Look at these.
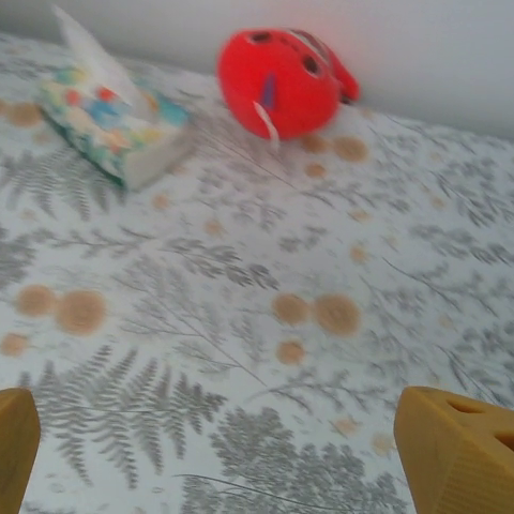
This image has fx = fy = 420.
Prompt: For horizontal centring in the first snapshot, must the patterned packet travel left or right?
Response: right

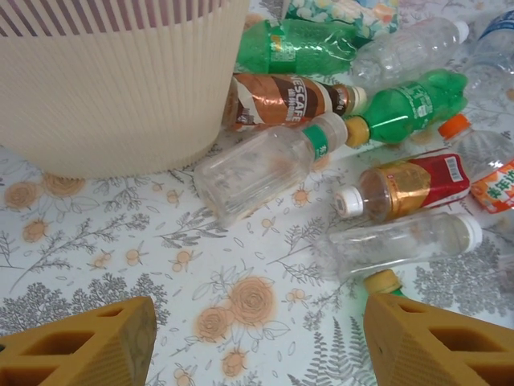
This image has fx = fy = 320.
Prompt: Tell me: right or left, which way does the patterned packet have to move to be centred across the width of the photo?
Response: left

